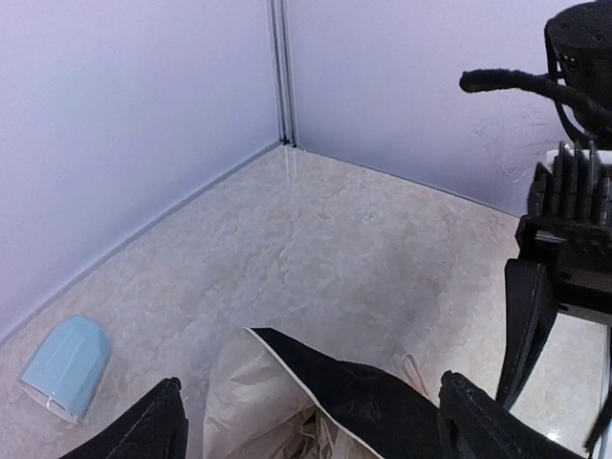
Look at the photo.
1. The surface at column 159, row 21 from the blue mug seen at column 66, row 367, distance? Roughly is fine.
514 mm
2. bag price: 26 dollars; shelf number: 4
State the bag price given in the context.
26 dollars
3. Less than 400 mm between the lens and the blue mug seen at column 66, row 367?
yep
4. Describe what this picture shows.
A light blue cup-like object lies on its side on a pale, marbled surface beside a crumpled beige bag with a black panel, with black gripper parts at the bottom edge, black mechanical equipment on the right and plain pale walls behind.
